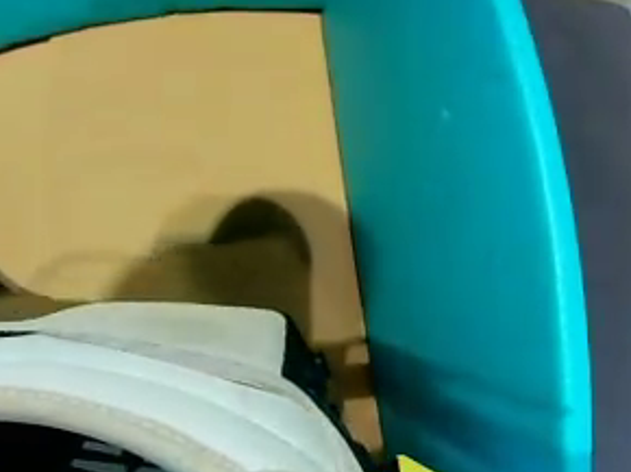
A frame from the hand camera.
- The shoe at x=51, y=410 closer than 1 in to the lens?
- No.
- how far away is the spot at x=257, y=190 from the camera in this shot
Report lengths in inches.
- 8.4 in.
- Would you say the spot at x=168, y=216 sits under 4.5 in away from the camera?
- No.
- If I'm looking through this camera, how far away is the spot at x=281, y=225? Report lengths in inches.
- 8.4 in.
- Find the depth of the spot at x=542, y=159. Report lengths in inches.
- 3.5 in.
